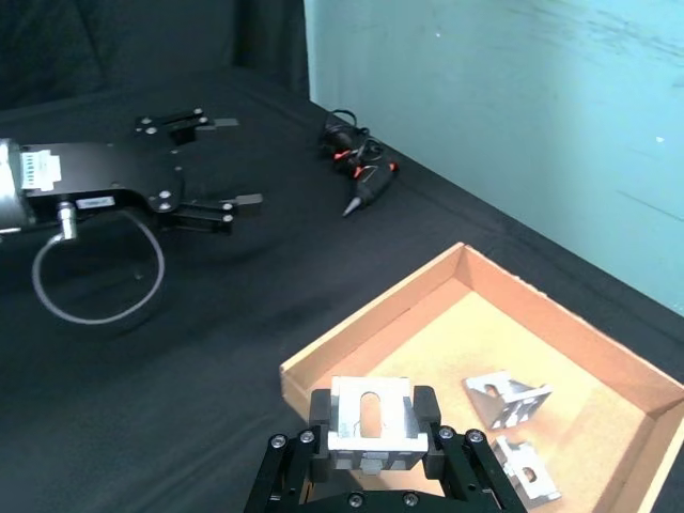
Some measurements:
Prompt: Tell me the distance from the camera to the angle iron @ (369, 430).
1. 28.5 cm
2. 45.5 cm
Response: 1

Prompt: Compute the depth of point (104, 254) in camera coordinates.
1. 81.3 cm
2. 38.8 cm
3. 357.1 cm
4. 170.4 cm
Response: 2

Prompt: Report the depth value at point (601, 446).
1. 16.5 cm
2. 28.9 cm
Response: 2

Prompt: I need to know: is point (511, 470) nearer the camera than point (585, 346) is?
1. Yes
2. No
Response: 1

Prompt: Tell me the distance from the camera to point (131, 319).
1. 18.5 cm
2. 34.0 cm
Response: 2

